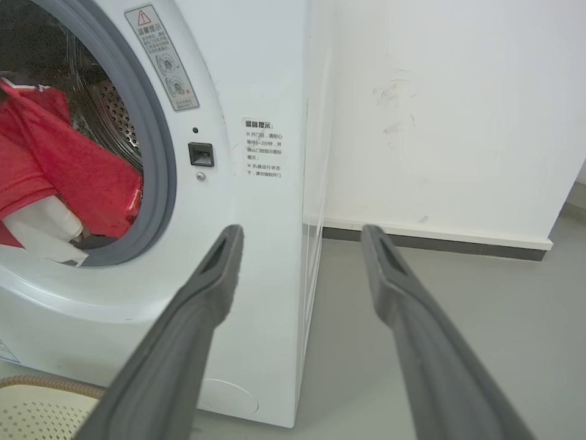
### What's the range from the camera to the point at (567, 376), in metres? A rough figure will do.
0.59 m.

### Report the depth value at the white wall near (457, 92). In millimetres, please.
725 mm.

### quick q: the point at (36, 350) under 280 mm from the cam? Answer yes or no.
No.

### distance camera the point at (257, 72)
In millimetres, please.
219 mm.

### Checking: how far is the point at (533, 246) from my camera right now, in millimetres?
873 mm.

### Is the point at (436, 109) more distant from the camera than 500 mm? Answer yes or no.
Yes.

